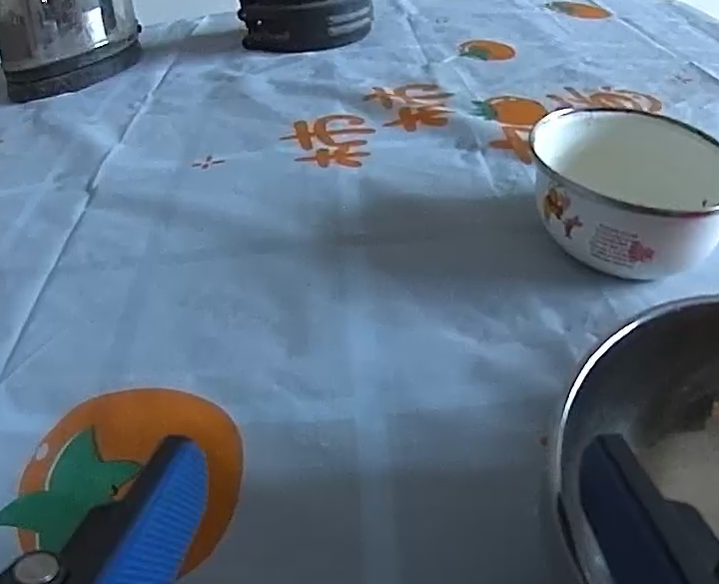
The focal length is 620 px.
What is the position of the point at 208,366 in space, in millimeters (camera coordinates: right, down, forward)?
(-61, 30, 241)

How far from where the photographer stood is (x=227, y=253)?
300 mm

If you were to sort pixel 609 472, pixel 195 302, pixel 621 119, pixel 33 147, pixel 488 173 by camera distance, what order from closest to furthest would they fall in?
pixel 609 472 < pixel 195 302 < pixel 621 119 < pixel 488 173 < pixel 33 147

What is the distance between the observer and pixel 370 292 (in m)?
0.269

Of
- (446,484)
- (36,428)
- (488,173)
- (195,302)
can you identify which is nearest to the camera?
(446,484)

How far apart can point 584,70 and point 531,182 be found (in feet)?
0.716

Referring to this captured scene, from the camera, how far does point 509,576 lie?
16.4cm

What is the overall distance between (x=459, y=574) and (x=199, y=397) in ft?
0.387

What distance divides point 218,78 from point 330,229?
276 millimetres

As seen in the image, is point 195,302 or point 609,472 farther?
point 195,302

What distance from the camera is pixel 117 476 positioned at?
0.200 meters

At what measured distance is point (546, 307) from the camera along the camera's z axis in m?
0.252

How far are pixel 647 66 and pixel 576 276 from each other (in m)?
0.346

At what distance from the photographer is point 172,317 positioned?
265 mm

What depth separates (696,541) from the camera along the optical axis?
3.01 inches

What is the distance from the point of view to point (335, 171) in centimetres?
35.7

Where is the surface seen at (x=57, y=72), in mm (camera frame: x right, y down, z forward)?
(-306, -218, 533)

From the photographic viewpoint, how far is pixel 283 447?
0.208m

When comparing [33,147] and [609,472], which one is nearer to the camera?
[609,472]

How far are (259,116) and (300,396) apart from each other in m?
0.270

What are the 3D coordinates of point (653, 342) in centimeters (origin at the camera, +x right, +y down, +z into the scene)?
(8.2, 1.5, 15.7)

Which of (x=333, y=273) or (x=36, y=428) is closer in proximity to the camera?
(x=36, y=428)
